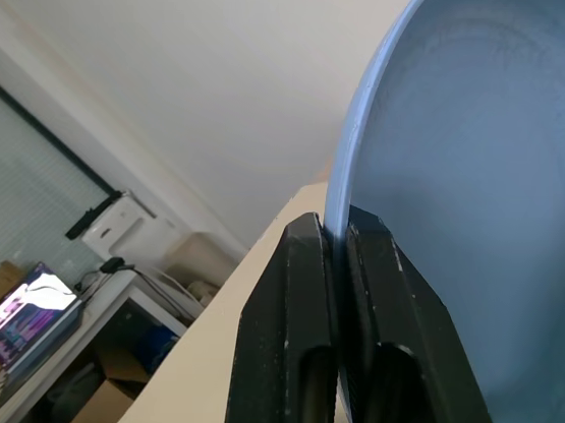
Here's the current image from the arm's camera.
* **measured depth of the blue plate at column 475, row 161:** 14 cm
